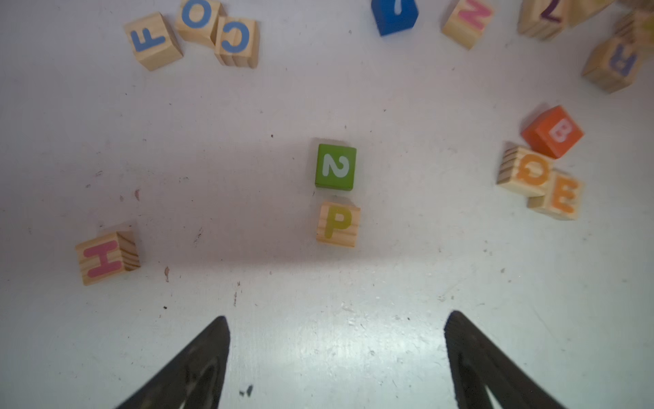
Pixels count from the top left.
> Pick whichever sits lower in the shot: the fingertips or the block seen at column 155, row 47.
The fingertips
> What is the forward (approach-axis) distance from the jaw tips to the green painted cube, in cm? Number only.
10.7
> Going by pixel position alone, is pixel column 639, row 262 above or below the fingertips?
Above
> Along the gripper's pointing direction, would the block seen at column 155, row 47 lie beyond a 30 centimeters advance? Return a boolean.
False
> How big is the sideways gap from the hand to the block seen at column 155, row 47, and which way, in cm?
left: 13.4
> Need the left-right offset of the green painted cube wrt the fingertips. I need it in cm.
right: 0.8
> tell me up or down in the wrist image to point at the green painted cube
up
